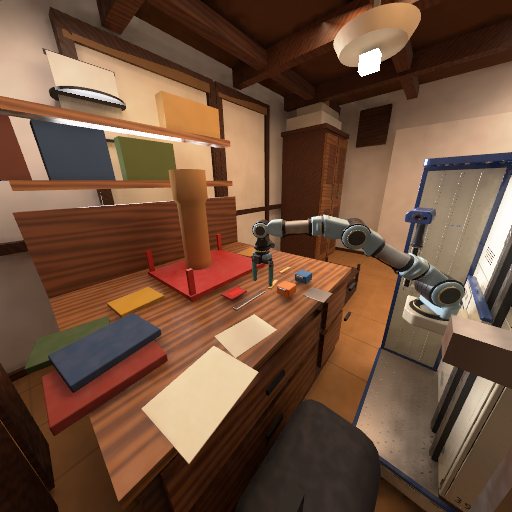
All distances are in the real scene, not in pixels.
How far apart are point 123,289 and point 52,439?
92.3cm

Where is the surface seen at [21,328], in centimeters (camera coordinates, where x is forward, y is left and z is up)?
(151.8, 178.9, -55.3)

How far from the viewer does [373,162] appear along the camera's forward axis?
3.484 m

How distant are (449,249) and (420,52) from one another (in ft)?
7.751

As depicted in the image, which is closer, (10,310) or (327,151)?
(10,310)

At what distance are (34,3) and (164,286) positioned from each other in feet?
6.511

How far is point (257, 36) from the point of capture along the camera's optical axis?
185.6 centimetres

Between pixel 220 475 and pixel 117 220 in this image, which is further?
pixel 117 220

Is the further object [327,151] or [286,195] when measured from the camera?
[286,195]

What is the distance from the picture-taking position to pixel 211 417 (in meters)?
0.534

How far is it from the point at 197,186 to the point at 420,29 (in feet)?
8.362

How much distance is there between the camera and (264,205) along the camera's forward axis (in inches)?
129.31

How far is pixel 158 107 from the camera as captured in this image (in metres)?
1.442

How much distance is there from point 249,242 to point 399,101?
317.1 centimetres

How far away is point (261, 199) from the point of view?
3.196 m

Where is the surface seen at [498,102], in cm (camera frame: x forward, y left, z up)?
(248.7, -303.2, 191.9)

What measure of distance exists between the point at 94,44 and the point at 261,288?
2.091 metres

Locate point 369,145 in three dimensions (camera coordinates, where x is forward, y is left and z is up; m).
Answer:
(3.391, -1.935, 1.884)

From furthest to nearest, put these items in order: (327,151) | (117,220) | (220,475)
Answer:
(327,151) → (117,220) → (220,475)

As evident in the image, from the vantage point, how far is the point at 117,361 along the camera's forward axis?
2.169 ft

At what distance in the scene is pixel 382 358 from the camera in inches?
56.40

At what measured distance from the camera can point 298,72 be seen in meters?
2.469

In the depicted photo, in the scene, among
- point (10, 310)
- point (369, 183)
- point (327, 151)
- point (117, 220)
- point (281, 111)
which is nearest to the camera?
point (117, 220)
